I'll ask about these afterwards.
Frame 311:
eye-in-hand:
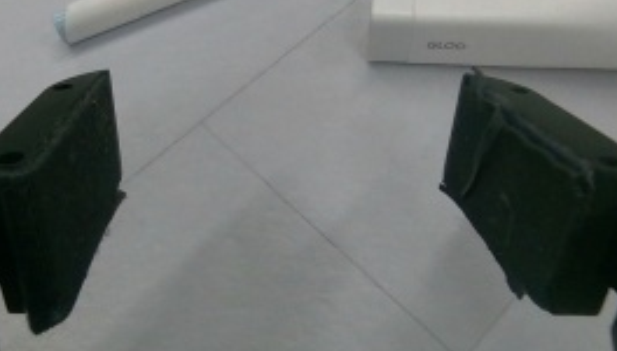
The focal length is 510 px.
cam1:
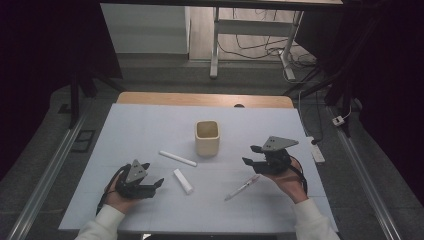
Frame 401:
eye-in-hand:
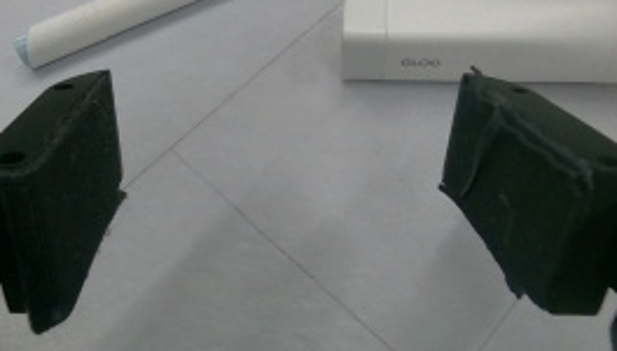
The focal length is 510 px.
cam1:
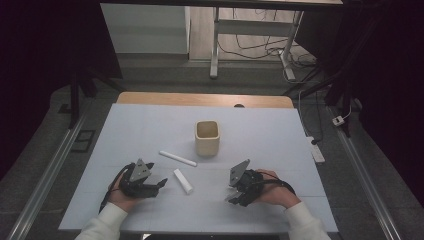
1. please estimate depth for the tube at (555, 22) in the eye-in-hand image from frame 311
0.140 metres
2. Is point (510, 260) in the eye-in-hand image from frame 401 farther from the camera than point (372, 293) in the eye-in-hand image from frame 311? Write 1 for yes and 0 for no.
0
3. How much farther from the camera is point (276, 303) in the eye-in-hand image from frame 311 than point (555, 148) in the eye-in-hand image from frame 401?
0.043 metres
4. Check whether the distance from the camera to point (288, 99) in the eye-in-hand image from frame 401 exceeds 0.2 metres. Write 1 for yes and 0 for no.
0
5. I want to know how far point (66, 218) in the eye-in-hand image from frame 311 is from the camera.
0.079 metres
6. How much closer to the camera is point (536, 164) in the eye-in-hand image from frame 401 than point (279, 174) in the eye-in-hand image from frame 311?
0.056 metres
